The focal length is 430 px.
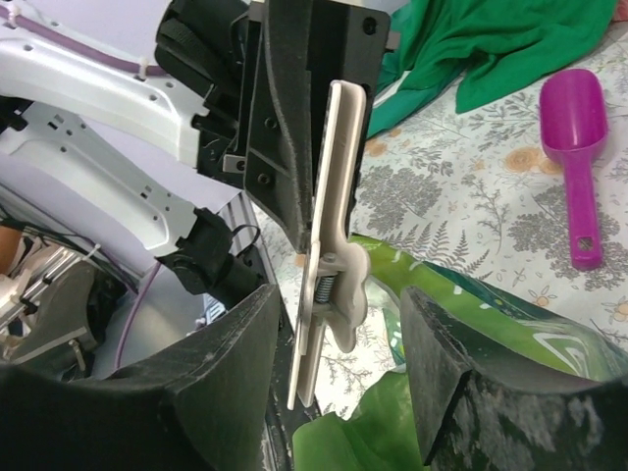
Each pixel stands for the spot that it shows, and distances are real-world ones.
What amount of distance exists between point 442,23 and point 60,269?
1188mm

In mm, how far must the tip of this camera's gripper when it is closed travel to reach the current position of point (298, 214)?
40

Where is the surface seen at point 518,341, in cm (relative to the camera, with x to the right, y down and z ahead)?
(6.9, 3.6, 13.8)

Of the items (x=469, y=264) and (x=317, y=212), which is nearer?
(x=317, y=212)

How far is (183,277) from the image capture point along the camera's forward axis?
0.544m

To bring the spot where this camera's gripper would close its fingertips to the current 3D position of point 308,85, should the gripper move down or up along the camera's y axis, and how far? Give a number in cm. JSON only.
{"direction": "up", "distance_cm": 8.8}

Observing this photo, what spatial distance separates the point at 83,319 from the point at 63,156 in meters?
0.441

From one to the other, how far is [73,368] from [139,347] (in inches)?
6.71

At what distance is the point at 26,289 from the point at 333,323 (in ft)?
4.557

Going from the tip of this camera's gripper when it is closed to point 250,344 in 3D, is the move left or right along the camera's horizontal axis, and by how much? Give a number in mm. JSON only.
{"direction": "left", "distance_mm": 24}

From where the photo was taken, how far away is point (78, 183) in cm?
45.4

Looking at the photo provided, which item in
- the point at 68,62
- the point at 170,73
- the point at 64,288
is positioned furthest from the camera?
the point at 64,288

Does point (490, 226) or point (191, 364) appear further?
point (490, 226)

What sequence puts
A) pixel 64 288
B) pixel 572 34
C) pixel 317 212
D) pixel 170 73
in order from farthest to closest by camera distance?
1. pixel 64 288
2. pixel 572 34
3. pixel 170 73
4. pixel 317 212

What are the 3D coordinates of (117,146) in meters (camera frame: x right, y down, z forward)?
(-0.340, -0.154, 0.759)

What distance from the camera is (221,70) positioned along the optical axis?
28.8 centimetres

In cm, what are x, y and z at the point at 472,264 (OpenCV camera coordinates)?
(16.1, 2.9, 42.1)

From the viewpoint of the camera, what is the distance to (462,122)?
0.574 m

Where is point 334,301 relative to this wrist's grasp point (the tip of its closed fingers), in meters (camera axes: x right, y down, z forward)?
(-0.001, 0.007, 0.027)

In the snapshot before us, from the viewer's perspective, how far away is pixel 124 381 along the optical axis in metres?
0.066

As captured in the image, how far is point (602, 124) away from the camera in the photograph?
38.4 cm

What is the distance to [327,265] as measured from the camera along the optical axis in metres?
0.165

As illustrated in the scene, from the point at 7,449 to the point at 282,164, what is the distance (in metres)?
0.177

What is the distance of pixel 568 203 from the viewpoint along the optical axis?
1.189 feet

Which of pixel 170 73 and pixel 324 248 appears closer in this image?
pixel 324 248

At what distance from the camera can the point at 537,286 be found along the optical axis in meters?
0.364

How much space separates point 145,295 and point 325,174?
75.8cm
